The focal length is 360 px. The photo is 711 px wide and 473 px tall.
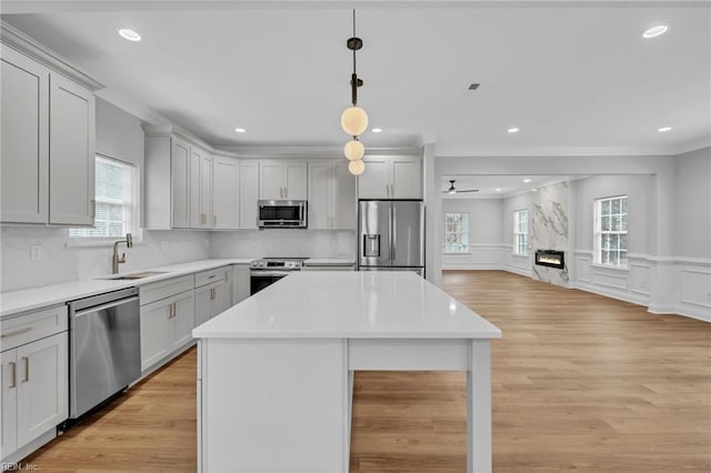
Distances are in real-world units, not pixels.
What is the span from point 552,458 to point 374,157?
4.10 meters

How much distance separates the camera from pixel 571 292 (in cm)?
770

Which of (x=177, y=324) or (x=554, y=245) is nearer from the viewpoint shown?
(x=177, y=324)

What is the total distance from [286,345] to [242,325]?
7.6 inches

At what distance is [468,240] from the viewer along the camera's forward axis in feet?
41.2

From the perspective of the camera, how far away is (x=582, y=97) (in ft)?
11.9

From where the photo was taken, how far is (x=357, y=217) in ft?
16.8

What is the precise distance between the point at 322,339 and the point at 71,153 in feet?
7.91

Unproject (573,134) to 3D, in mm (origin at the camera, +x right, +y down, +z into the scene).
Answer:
(3069, -1429, 5051)

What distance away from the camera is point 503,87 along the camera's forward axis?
3.40 m

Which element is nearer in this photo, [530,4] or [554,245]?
[530,4]

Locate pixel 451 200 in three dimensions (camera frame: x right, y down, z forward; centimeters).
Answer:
(335, -126, 1252)

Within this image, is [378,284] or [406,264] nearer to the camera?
[378,284]

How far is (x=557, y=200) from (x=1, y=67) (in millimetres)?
9700

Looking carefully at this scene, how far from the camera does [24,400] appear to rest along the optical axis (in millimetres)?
1964

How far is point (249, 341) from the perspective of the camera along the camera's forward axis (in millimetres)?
1410

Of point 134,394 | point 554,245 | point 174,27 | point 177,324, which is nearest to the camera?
point 174,27

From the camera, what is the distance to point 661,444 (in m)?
2.16

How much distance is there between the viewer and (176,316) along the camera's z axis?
3568mm

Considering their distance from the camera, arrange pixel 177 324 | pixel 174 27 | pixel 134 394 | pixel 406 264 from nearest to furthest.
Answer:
pixel 174 27, pixel 134 394, pixel 177 324, pixel 406 264

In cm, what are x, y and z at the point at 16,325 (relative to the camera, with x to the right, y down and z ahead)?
(-179, 47, 190)

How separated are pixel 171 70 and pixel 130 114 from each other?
116cm

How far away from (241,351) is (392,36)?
7.33 feet
